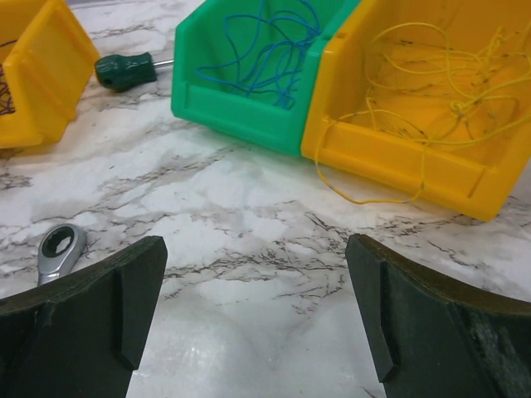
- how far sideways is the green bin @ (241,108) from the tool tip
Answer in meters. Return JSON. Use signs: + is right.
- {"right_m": -0.012}
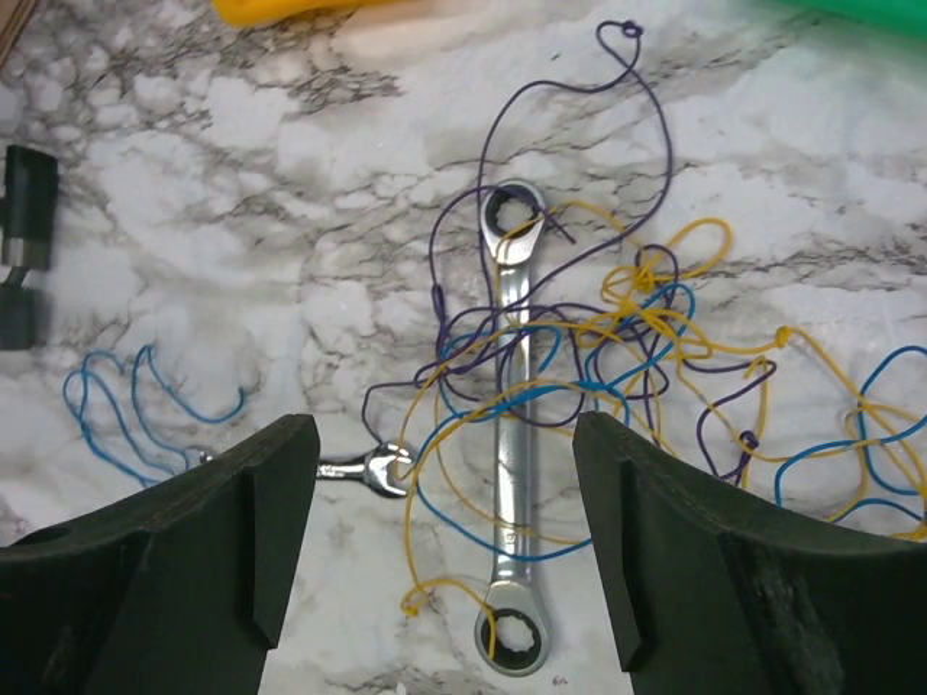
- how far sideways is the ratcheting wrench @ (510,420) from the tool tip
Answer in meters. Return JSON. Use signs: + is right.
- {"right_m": 0.027}
